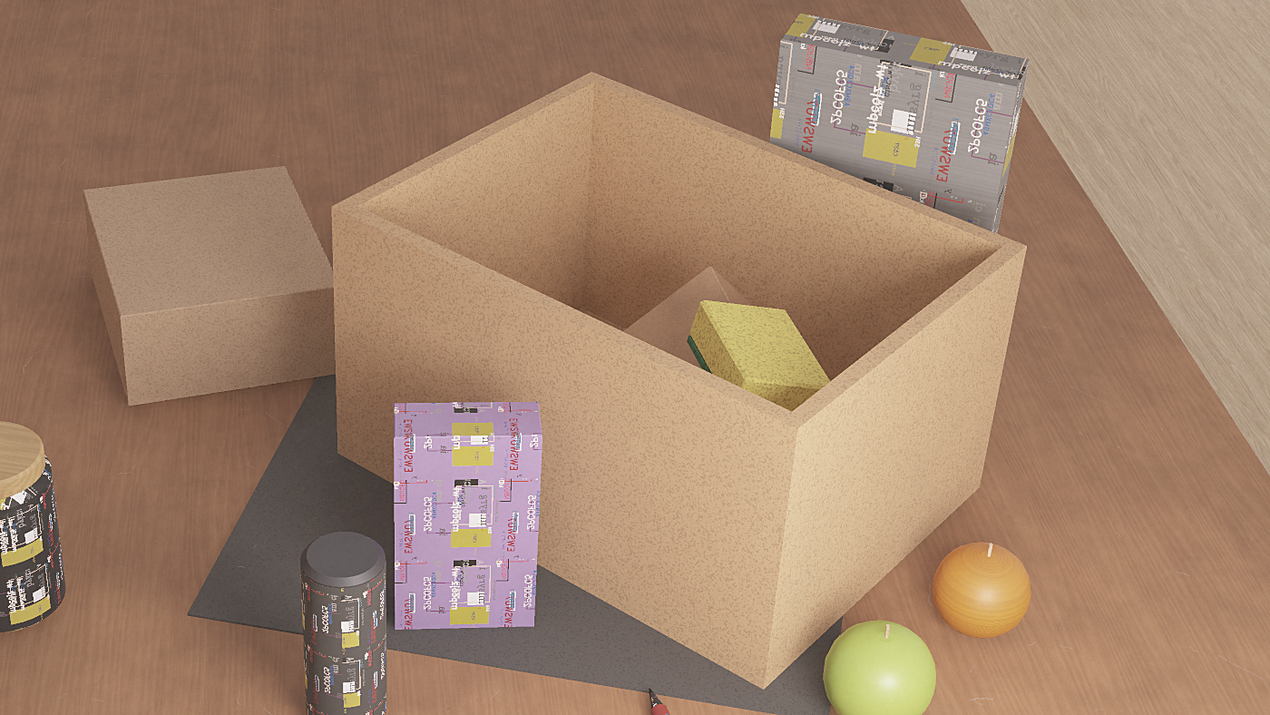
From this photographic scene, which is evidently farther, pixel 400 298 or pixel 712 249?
pixel 712 249

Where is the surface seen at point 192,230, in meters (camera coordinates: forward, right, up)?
(1.676, -0.363, 0.105)

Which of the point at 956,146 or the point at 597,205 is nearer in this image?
the point at 956,146

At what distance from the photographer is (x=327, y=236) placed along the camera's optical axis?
1848 mm

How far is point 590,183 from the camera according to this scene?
1.697 m

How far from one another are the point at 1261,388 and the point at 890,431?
194.6 centimetres

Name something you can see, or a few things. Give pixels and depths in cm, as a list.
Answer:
- sponge (756,352): 139.3 cm

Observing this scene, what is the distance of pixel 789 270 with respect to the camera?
5.256 ft

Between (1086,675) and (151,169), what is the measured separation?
1.006 meters

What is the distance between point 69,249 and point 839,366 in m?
0.696

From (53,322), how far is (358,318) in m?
0.356

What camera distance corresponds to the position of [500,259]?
163.4cm

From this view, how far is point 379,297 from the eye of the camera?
1466 millimetres

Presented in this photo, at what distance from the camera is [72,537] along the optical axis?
4.854 ft

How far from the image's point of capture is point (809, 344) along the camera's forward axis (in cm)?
162.2

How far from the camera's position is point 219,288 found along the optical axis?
1.607 m

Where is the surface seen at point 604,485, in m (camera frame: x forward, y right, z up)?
(1.402, -0.021, -0.088)

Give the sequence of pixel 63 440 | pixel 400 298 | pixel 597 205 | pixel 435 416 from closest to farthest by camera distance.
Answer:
pixel 435 416
pixel 400 298
pixel 63 440
pixel 597 205
